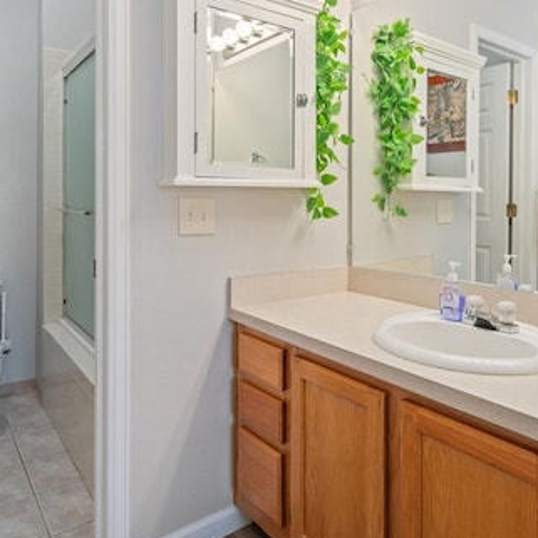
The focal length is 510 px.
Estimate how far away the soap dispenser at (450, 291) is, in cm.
148.9
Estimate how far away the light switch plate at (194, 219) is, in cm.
165.3
